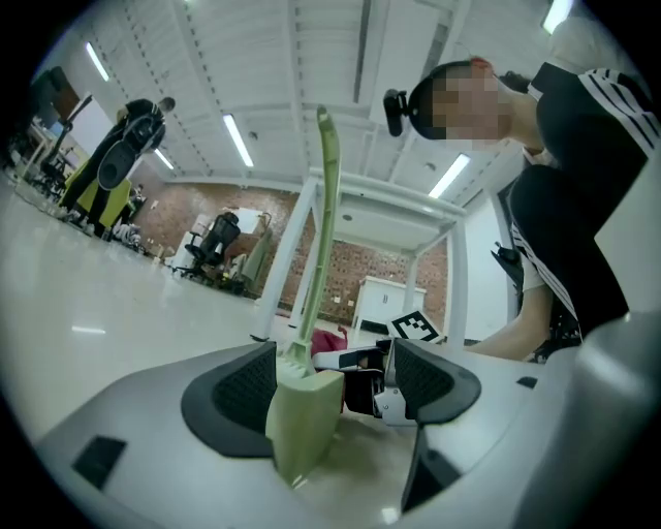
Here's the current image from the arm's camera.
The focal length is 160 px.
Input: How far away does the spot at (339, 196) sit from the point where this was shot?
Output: The spot at (339, 196) sits about 0.69 m away.
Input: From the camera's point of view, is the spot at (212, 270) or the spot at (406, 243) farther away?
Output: The spot at (212, 270) is deeper.
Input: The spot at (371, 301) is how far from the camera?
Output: Somewhere near 2.26 m.
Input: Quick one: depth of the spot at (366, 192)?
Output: 0.66 m, roughly.
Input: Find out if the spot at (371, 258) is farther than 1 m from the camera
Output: Yes
